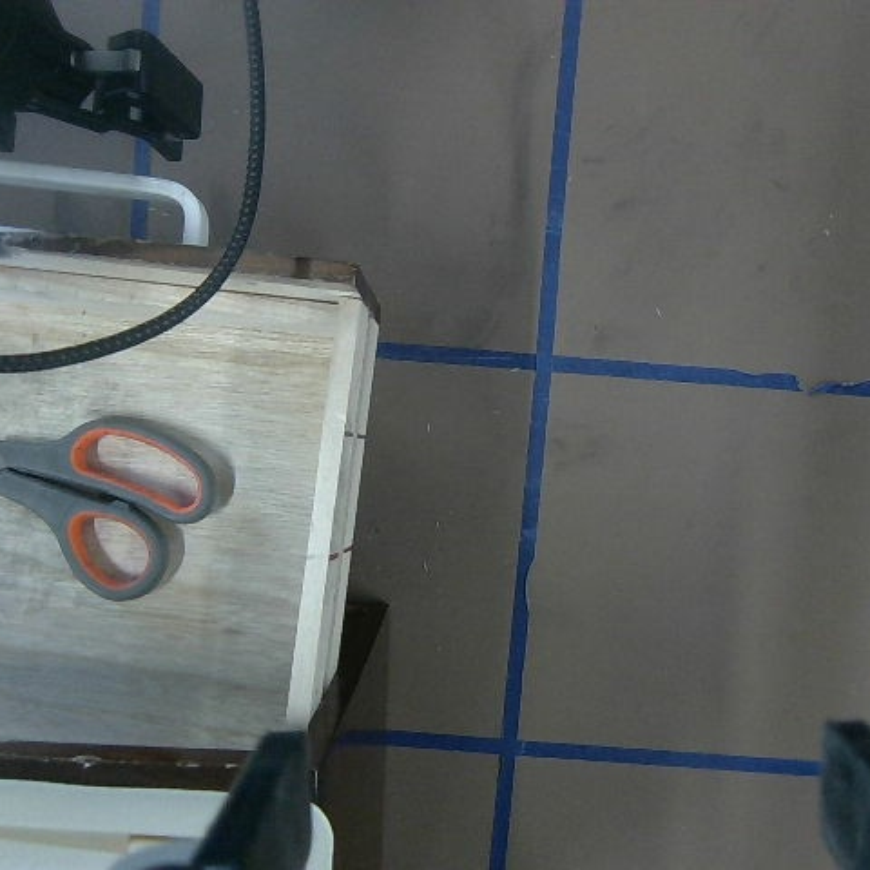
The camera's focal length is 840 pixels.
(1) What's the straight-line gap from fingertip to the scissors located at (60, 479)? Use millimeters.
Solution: I estimate 310mm.
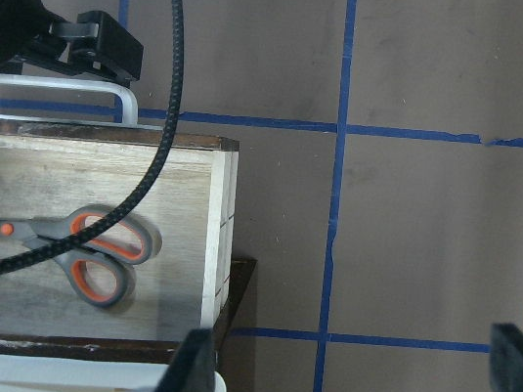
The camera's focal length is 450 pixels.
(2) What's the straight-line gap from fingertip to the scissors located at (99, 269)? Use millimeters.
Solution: I estimate 298mm.
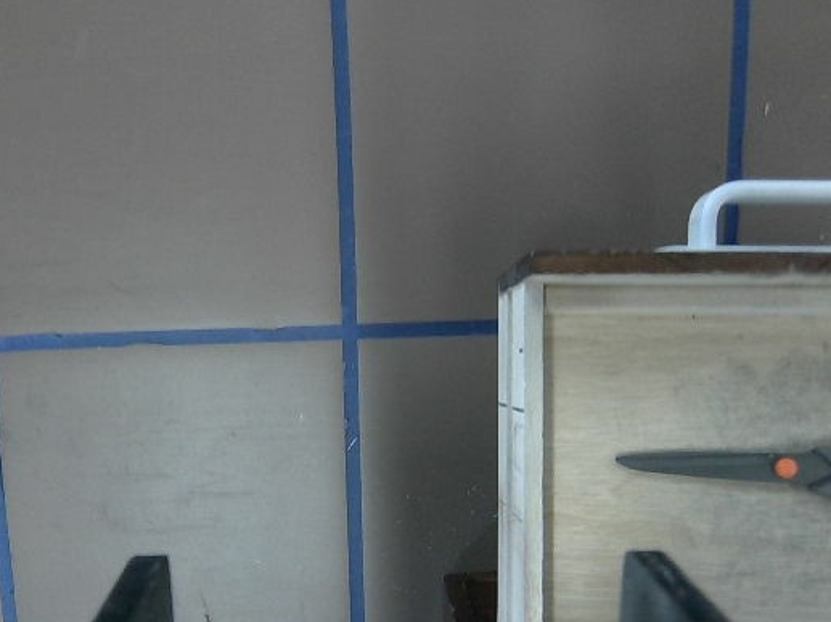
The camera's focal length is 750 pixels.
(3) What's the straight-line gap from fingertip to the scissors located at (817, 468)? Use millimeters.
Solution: I estimate 304mm.
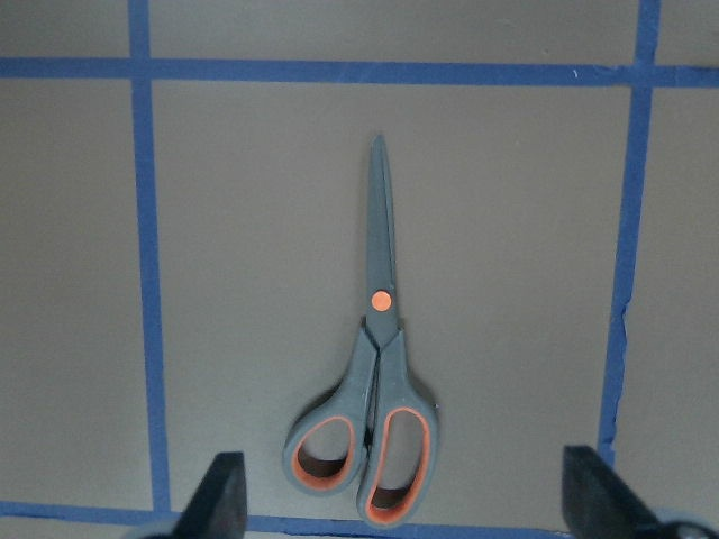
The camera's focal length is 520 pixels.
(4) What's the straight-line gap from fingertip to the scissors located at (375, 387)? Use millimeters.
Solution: I estimate 109mm.
